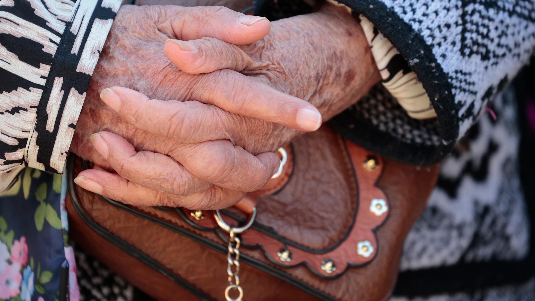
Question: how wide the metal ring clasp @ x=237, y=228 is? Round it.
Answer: A grasp on the metal ring clasp @ x=237, y=228 requires a jaw opening of about 2cm.

